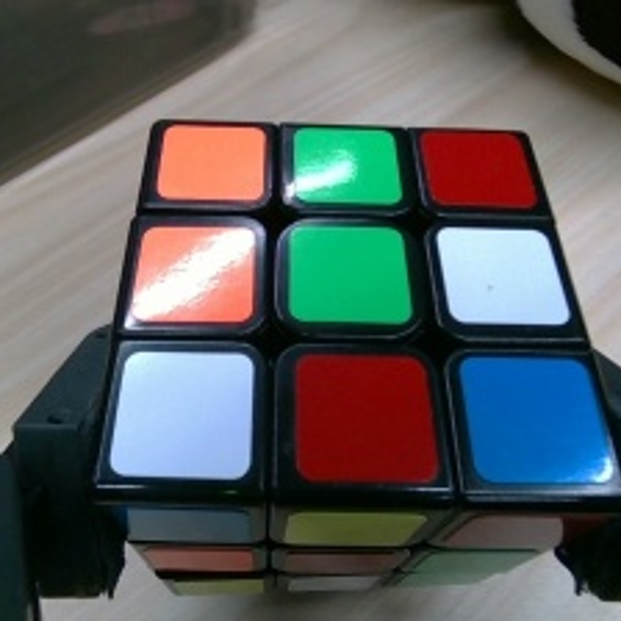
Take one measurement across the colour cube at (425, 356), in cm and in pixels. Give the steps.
Real size ≈ 5.6 cm
Opposite edges: (115, 356), (594, 356)
Apparent size = 594 - 115 = 479 px
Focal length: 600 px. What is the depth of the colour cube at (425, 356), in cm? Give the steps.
Distance = focal length × real size / apparent size = 600 × 5.6 / 479 = 7.0 cm
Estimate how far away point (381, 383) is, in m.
0.07
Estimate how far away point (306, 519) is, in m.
0.07
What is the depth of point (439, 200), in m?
0.08
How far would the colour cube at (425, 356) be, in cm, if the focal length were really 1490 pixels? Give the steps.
Distance = focal length × real size / apparent size = 1490 × 5.6 / 479 = 17.4 cm
